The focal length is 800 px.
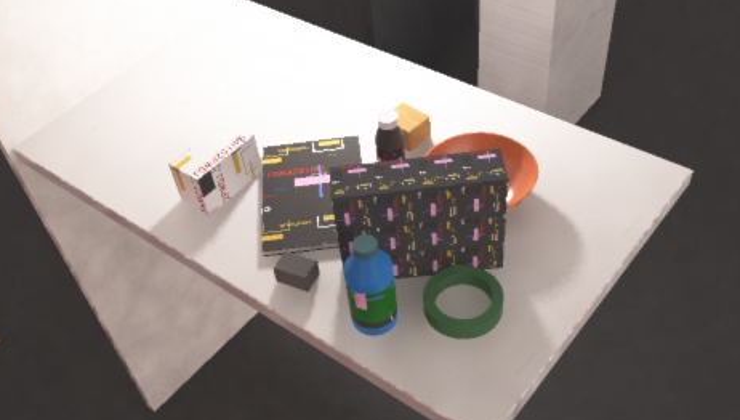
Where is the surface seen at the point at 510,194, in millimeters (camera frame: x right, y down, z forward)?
(205, -22, 1179)

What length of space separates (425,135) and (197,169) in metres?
0.36

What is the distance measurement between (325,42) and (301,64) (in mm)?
76

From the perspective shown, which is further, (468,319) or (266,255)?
(266,255)

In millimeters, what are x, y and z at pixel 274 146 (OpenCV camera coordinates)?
(-153, -101, 1294)

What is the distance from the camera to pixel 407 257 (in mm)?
1062

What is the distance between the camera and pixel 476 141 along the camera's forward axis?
4.007 ft

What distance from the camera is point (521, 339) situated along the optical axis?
39.61 inches

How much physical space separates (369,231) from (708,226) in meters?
1.55

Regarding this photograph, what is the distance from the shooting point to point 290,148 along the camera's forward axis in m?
1.29

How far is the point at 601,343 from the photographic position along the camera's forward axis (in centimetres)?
200.5

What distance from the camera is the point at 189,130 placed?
1.36m

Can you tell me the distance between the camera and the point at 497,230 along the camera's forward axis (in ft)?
3.40

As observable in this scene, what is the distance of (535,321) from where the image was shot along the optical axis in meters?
1.02

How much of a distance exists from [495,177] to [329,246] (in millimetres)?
282

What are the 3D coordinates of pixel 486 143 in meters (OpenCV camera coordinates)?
(0.175, -0.099, 1.220)

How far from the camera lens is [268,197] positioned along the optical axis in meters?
1.21

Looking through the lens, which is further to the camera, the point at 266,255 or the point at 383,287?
the point at 266,255

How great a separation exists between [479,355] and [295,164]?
17.54 inches

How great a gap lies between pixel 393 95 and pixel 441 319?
0.50m
